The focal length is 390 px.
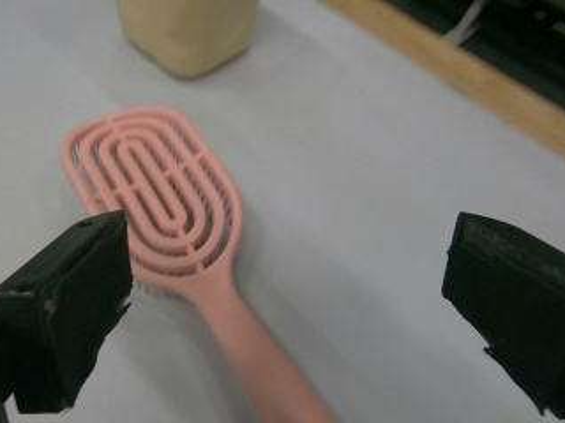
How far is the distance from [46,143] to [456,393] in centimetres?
27.6

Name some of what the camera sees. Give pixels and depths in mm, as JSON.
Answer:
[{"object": "pink plastic vented hairbrush", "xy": [166, 207], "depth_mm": 195}]

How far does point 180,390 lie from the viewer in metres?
0.18

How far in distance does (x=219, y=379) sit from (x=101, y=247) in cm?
13.2

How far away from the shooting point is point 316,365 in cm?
20.0

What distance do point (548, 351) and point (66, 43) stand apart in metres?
0.33

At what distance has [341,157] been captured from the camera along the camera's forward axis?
0.28 m

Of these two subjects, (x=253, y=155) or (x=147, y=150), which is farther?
(x=253, y=155)

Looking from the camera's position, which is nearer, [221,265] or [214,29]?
[221,265]

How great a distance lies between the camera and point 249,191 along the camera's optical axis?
0.801 feet

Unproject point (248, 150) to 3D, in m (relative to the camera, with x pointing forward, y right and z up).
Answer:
(0.260, -0.024, 0.041)

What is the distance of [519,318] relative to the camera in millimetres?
77

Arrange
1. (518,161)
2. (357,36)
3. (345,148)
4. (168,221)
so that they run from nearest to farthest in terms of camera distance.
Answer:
(168,221) → (345,148) → (518,161) → (357,36)

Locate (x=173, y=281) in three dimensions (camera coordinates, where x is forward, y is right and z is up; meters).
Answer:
(0.179, -0.052, -0.033)

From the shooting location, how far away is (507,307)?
0.08m

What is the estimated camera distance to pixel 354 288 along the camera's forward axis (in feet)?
0.74

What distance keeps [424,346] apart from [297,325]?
0.07m

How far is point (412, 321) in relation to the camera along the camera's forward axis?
0.737 feet
